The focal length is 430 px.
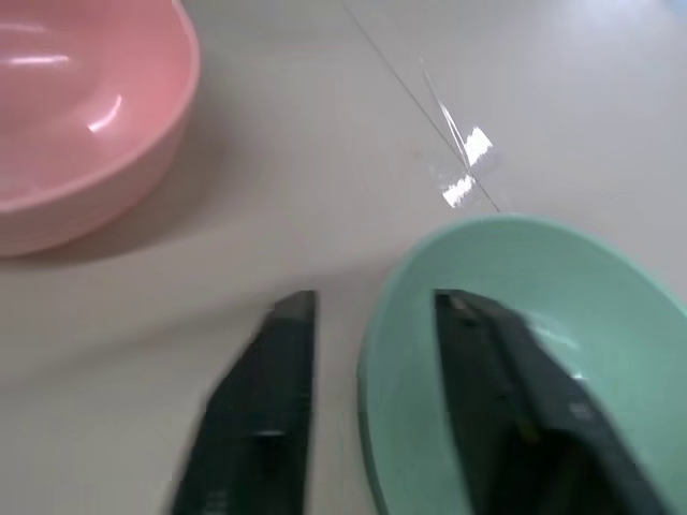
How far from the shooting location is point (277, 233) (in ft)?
0.611

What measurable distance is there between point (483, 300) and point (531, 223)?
9.4 cm

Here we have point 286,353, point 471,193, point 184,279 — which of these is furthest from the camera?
point 471,193

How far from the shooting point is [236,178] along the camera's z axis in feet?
0.635

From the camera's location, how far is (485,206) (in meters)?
0.241

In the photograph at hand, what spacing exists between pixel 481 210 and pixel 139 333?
183 millimetres

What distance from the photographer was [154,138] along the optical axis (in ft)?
0.435

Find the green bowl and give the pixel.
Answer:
(612, 343)

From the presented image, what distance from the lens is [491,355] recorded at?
0.229 ft

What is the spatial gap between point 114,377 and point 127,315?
0.021m

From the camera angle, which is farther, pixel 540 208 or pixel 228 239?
pixel 540 208

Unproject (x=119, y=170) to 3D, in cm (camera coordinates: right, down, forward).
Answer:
(-6.4, -2.6, 12.4)

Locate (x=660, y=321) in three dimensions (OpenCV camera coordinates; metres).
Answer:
(0.134, 0.027, 0.174)

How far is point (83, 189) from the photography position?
115 millimetres

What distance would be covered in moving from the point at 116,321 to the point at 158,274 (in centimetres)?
2.2

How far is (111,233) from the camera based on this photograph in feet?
0.521

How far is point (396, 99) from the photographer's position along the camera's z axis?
262 mm

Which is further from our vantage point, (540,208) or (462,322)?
(540,208)
